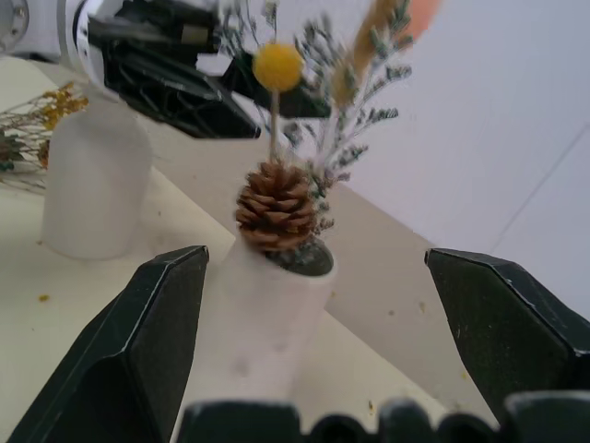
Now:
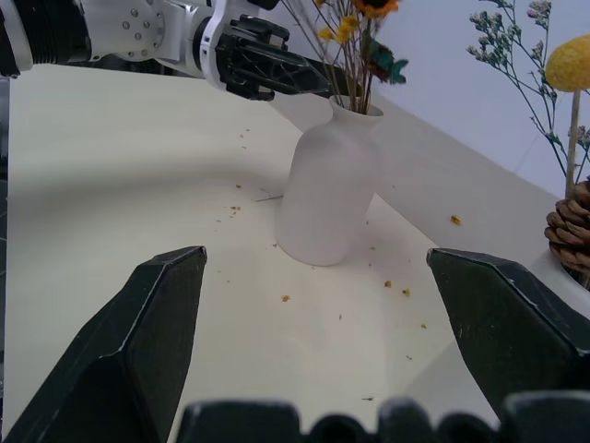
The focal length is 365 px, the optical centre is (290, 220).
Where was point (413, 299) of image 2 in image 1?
hidden
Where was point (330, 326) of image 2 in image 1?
hidden
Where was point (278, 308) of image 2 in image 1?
[36, 309]
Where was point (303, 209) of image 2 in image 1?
[66, 201]
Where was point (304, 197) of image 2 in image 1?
[64, 187]
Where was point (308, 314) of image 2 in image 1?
[74, 310]
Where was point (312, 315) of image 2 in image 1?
[79, 311]
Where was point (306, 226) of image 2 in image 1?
[71, 219]
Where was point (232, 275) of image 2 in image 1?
out of view
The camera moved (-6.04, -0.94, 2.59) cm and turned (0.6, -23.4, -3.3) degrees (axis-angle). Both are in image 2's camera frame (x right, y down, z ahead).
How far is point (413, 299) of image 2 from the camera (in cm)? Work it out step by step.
Same point in image 1: hidden, so can't triangulate
Estimated depth: about 34.1 cm
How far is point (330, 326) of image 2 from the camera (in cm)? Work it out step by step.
Same point in image 1: hidden, so can't triangulate
Estimated depth: about 28.7 cm
